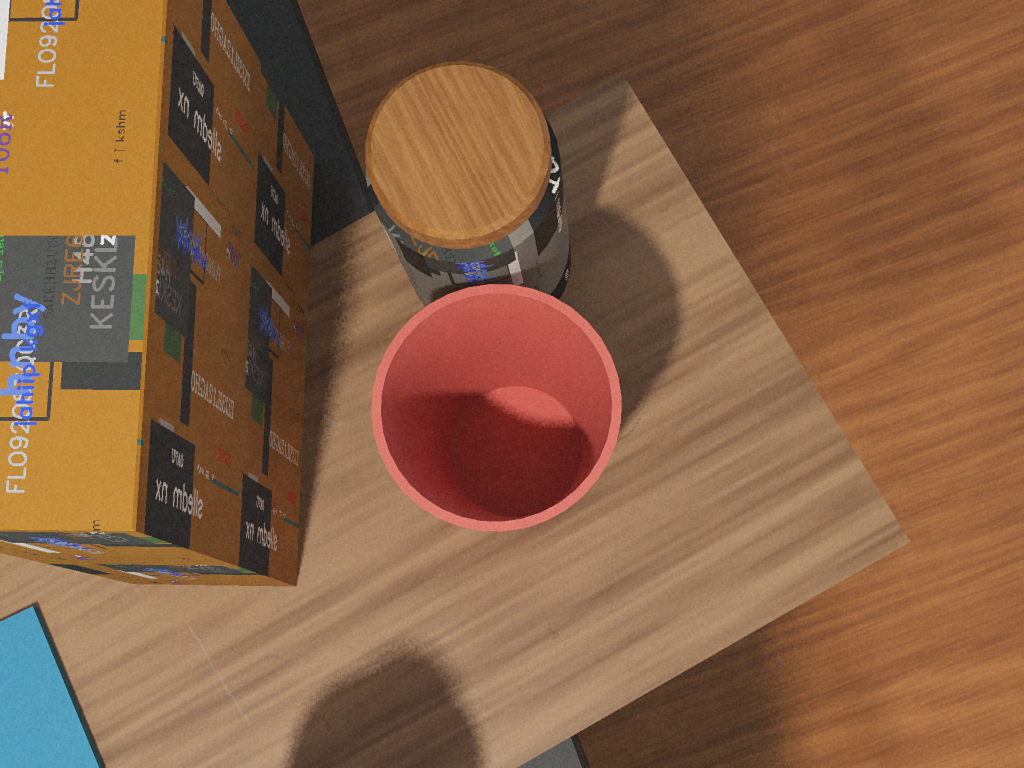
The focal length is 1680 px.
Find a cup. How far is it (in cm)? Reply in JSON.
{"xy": [496, 407], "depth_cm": 62.7}
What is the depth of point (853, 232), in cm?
134.3
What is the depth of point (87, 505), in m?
0.42
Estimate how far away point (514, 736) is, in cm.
60.9
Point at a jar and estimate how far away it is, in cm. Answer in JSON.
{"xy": [469, 182], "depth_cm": 50.4}
